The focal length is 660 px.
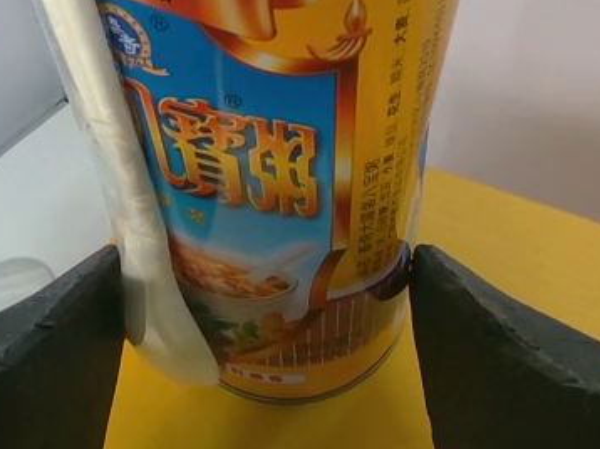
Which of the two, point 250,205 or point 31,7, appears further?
point 31,7

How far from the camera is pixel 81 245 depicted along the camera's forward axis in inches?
25.08

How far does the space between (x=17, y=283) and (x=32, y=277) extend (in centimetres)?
1.1

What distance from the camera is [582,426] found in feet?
0.237

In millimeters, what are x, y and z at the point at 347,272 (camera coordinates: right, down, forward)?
(9, 9, 125)

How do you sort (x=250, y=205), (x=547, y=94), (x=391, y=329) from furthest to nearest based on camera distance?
(x=547, y=94) → (x=391, y=329) → (x=250, y=205)

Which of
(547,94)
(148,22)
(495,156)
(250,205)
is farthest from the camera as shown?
(495,156)

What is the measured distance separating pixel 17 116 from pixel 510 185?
0.584 metres

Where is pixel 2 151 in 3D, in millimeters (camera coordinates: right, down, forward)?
(-345, -84, 741)

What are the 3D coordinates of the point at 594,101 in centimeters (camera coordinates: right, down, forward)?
(20.6, -8.7, 46.1)

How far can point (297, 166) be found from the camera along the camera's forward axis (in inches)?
3.88

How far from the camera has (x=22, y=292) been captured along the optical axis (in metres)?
0.456

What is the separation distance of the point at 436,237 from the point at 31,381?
0.436ft

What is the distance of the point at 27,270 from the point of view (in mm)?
467

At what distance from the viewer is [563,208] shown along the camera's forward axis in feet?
1.798

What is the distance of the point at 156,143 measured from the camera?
0.325 ft

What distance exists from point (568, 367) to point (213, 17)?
0.062 metres

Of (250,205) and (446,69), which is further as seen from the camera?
(446,69)

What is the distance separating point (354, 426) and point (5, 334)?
9.4 cm

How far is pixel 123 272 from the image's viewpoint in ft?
0.423

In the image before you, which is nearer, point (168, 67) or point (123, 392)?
point (168, 67)

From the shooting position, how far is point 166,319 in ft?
0.440
